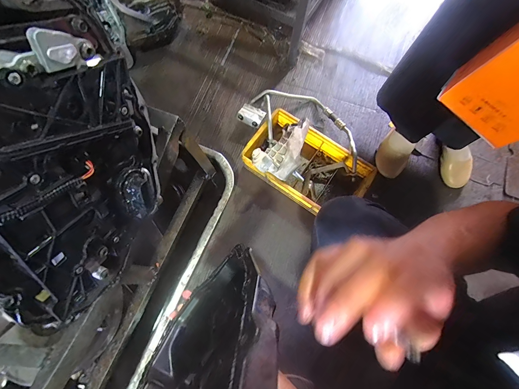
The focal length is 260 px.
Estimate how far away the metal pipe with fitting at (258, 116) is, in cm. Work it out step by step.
Opposite edges: (237, 113), (357, 155)
Actual span ≈ 40.0 cm
Span in the image = √((357 − 237)² + (155 − 113)²) = 127 px
Depth = focal length × actual span ÷ span in the image = 260 × 40.0 ÷ 127 = 81.9 cm
